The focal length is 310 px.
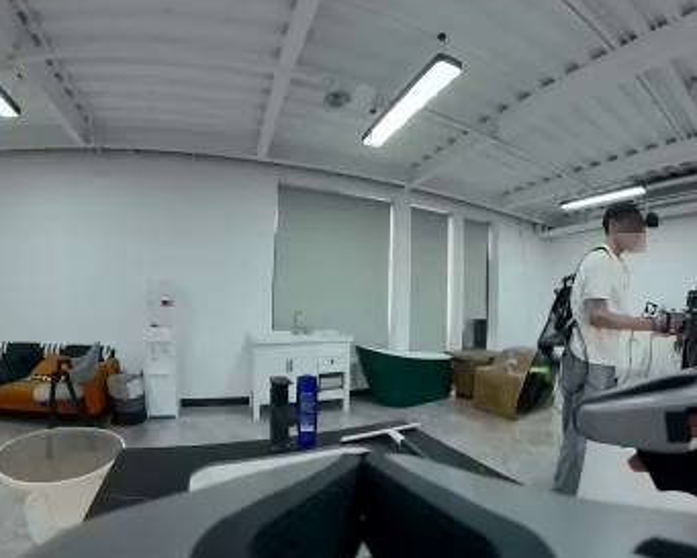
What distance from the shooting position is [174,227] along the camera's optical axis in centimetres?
293.1

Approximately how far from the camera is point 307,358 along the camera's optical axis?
9.418 feet

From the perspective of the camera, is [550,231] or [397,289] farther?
[550,231]

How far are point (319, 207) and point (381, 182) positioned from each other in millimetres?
913

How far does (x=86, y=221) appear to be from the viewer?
2.565 metres

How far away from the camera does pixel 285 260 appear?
342.1 centimetres

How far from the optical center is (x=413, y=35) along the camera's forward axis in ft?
5.643

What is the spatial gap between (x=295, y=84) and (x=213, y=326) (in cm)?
235.7

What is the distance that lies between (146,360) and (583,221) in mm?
6344

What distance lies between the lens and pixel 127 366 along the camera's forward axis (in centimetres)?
261.2

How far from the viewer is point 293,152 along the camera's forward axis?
326.2cm

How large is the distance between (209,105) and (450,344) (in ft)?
13.268

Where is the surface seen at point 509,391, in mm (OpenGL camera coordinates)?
(1587, -1087, -2683)

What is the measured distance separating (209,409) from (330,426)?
1.248 m

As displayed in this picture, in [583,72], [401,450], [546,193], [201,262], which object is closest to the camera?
[401,450]

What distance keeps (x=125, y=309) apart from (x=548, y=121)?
14.481 ft

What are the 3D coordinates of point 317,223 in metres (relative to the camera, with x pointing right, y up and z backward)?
(-0.360, 0.653, -3.616)

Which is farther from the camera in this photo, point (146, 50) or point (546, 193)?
point (546, 193)

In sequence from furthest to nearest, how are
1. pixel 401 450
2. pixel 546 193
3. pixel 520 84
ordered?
1. pixel 546 193
2. pixel 520 84
3. pixel 401 450

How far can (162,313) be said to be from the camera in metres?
2.605

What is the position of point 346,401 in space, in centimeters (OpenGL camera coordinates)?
(-2.5, -126.0, -300.9)

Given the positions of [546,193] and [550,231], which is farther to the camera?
[550,231]

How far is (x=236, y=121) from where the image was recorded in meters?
2.761
